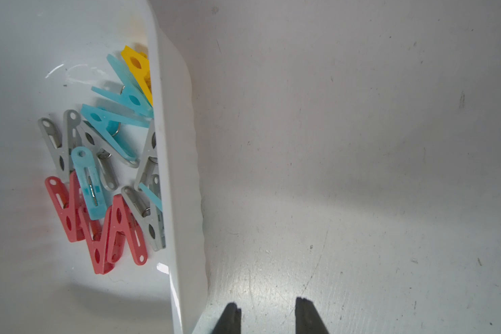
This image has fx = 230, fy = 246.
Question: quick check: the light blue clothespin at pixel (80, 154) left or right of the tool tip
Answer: Left.

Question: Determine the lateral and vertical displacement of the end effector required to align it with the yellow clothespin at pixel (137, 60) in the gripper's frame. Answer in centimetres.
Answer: Left: 8.4 centimetres, up: 8.4 centimetres.

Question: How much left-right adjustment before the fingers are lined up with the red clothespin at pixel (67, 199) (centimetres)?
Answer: Left: 15.2 centimetres.

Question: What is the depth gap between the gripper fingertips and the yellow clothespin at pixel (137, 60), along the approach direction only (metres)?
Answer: ~0.125 metres.

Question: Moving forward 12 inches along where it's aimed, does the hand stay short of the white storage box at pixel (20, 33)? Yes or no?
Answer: No.

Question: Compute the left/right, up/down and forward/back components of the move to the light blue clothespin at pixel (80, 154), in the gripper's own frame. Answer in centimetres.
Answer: Left: 13.2 centimetres, up: 2.2 centimetres, forward: 10.2 centimetres.

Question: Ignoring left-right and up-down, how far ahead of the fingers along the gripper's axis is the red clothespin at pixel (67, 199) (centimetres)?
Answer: ~9.7 centimetres.

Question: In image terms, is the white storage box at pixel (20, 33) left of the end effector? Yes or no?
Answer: Yes.

